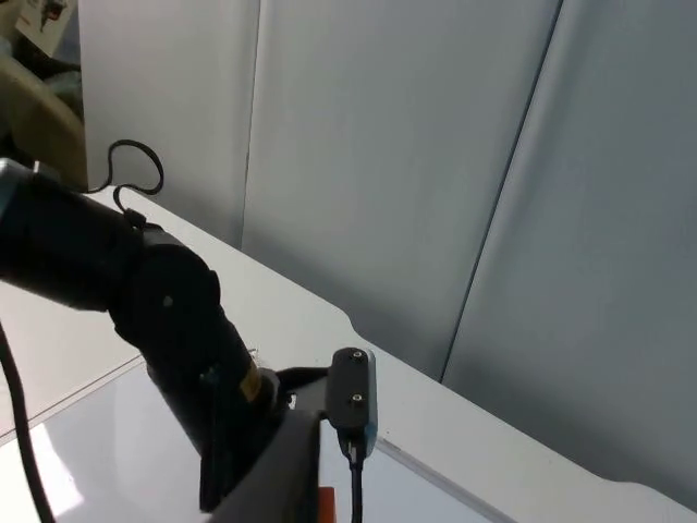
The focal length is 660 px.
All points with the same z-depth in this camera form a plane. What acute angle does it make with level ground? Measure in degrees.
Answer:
59
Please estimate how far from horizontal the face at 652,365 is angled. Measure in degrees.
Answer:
89
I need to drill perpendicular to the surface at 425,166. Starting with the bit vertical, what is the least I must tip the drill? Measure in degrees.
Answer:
88
